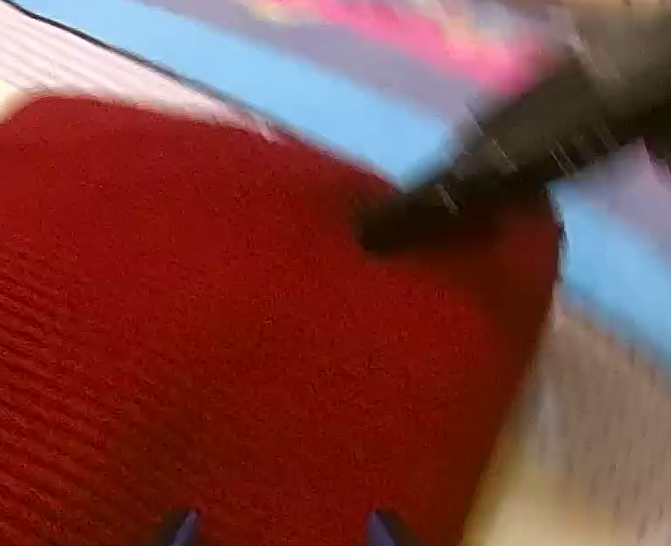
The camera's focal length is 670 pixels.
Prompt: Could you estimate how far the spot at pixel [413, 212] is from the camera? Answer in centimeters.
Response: About 23.7 cm

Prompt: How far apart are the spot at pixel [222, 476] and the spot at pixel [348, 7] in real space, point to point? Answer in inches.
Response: About 26.6 in

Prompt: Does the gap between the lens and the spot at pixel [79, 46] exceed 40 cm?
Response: Yes

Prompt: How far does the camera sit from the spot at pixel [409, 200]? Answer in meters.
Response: About 0.238 m

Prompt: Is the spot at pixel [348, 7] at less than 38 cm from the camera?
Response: No

